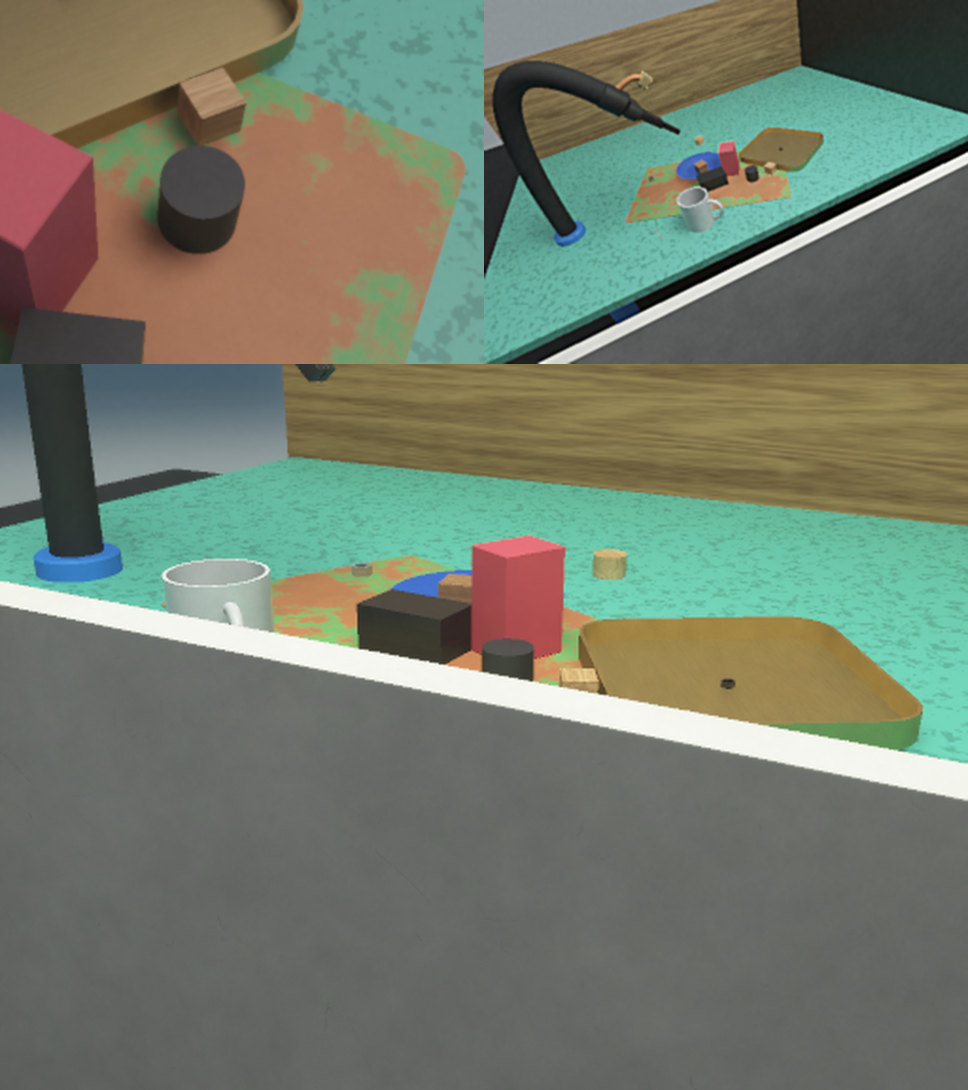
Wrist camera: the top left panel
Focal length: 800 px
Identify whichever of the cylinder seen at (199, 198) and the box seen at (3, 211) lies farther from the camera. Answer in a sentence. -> I think the cylinder.
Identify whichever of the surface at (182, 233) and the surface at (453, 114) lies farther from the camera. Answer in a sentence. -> I think the surface at (453, 114).
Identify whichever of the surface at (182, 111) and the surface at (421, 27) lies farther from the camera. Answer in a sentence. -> I think the surface at (421, 27).
